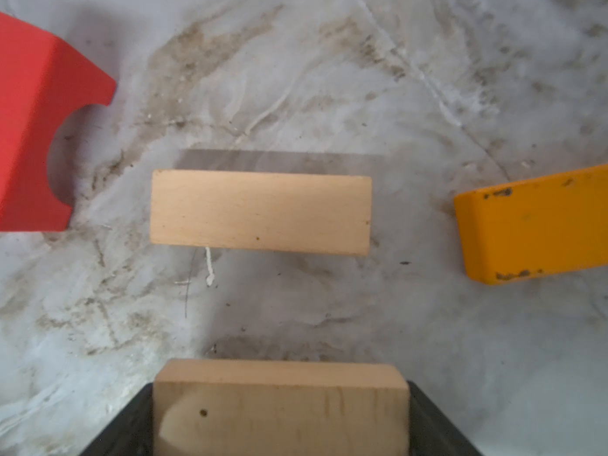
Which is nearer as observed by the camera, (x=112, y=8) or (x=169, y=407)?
(x=169, y=407)

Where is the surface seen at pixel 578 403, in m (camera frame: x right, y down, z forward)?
(0.096, 0.058, 0.112)

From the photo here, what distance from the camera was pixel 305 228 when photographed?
0.097m

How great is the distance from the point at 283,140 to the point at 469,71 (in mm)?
71

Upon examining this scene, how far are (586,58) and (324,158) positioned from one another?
0.096m

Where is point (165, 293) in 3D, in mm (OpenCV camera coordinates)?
(-55, 24, 111)

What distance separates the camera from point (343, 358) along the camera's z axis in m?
0.111

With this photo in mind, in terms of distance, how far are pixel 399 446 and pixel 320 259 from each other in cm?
5.7

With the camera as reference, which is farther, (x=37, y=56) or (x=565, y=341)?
(x=565, y=341)

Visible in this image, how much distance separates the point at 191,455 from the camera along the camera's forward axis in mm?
84

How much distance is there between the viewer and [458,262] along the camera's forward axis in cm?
11.2

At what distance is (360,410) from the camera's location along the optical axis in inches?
3.38

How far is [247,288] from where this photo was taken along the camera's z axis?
0.110 metres

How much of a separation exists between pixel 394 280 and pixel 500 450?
68 mm

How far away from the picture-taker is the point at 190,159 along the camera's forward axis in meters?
0.112

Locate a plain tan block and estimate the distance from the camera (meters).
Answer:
(282, 424), 0.085 meters

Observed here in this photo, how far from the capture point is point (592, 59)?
4.40 inches

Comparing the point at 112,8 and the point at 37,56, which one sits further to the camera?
the point at 112,8
